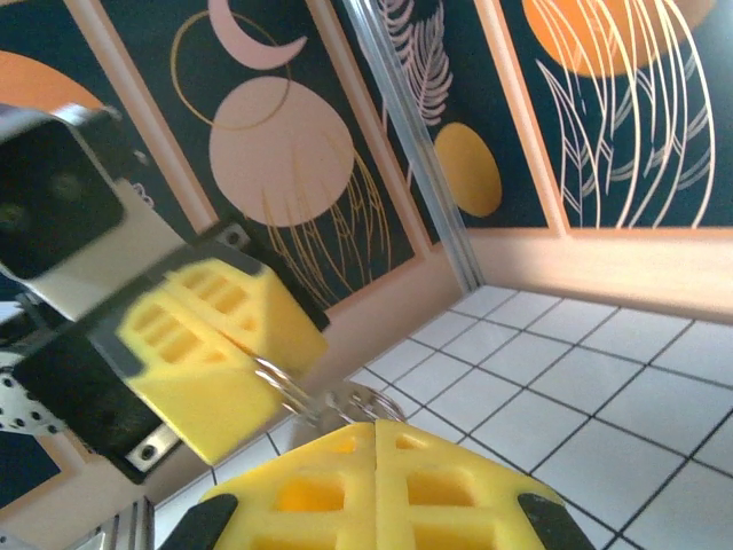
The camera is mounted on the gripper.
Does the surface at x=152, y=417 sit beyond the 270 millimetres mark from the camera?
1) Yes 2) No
2) No
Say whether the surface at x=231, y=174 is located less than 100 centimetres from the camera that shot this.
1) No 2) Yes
2) Yes
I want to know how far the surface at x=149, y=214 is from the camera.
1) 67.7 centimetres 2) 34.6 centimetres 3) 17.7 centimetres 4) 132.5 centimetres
3) 17.7 centimetres
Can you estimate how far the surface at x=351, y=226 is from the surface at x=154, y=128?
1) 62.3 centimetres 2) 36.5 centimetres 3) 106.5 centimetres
2) 36.5 centimetres
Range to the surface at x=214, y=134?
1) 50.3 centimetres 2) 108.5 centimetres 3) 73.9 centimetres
3) 73.9 centimetres
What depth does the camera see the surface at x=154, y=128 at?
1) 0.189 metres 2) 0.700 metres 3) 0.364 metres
2) 0.700 metres
